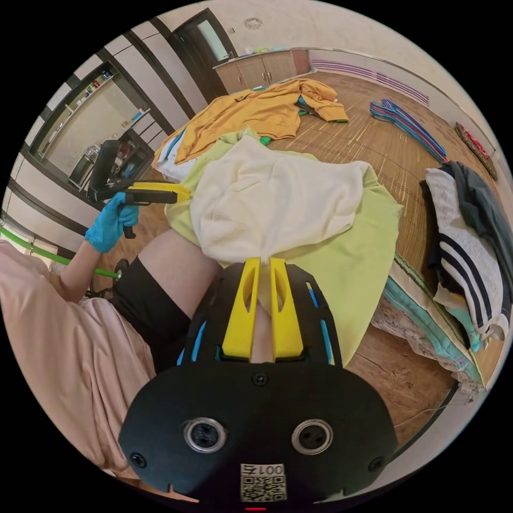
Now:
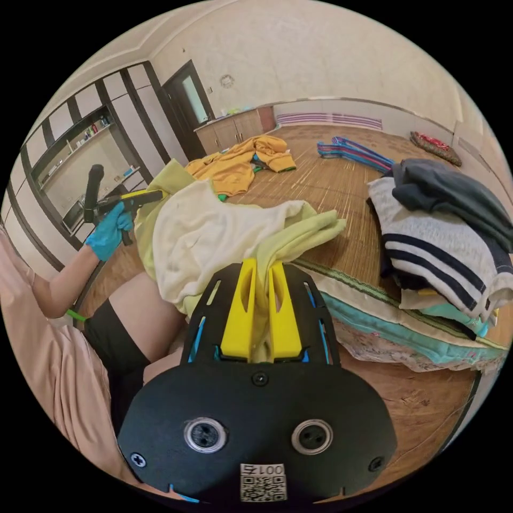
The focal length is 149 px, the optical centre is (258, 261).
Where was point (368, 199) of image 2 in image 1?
[422, 181]
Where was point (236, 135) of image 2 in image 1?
[263, 74]
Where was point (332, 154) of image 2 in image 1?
[385, 117]
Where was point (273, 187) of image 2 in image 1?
[326, 138]
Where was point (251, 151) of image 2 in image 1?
[296, 93]
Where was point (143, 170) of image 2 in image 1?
[154, 112]
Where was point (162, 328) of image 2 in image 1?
[206, 286]
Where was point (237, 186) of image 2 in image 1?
[283, 130]
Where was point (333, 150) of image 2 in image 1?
[386, 114]
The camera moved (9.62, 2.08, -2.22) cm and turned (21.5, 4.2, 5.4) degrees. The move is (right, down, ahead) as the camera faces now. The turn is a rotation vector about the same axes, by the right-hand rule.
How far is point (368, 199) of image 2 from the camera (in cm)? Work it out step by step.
Match in image 1: (422, 181)
Lens distortion: too large to triangulate
Estimated depth ≈ 34.0 cm
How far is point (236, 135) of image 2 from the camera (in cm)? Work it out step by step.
Match in image 1: (263, 74)
Lens distortion: too large to triangulate
Estimated depth ≈ 167.0 cm
